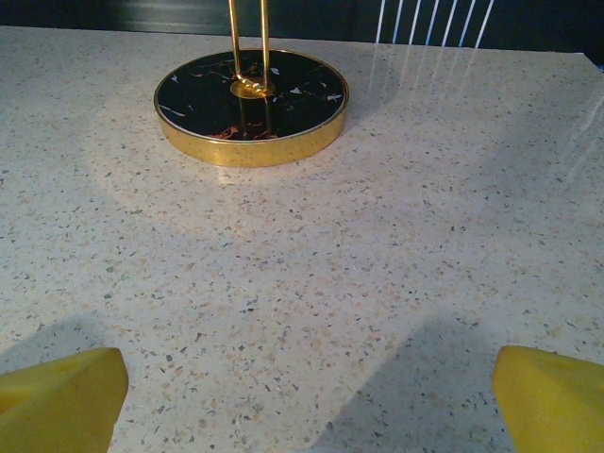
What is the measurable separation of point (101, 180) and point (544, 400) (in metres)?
0.265

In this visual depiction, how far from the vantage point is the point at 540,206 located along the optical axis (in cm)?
24.1

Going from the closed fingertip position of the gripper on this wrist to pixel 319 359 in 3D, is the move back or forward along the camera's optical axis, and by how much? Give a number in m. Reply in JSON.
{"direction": "forward", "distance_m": 0.077}

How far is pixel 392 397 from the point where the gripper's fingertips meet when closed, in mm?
84

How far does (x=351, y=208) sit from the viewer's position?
236 mm

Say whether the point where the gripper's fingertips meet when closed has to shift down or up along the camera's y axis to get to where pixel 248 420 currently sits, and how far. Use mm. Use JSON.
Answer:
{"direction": "down", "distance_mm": 44}

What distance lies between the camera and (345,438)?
5.81 inches

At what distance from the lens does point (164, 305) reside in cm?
18.7

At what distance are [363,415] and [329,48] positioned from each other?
37.0 cm

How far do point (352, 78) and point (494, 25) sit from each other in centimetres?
18.3

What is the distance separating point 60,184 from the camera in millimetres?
247

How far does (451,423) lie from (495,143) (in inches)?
8.63

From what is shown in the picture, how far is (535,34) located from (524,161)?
226 millimetres

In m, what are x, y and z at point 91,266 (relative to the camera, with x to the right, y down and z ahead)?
(-0.117, 0.020, 0.202)

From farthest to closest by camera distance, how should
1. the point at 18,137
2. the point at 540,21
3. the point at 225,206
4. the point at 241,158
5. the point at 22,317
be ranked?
1. the point at 540,21
2. the point at 18,137
3. the point at 241,158
4. the point at 225,206
5. the point at 22,317

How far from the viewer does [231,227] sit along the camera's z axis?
223 millimetres

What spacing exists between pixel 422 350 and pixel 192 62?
0.982 ft

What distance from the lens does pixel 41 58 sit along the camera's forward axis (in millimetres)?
373

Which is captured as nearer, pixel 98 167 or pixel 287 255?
pixel 287 255

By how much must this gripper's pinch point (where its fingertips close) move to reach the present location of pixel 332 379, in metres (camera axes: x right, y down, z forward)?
(0.012, 0.032, 0.070)

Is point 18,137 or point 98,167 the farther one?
point 18,137

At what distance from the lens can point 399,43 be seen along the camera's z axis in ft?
1.363

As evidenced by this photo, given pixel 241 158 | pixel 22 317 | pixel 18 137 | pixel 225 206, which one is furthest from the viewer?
pixel 18 137

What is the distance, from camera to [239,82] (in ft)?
0.986

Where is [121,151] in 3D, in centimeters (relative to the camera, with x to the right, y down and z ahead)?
(-13.5, -5.8, 27.2)

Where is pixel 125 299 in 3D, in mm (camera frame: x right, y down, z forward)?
(-91, 36, 189)
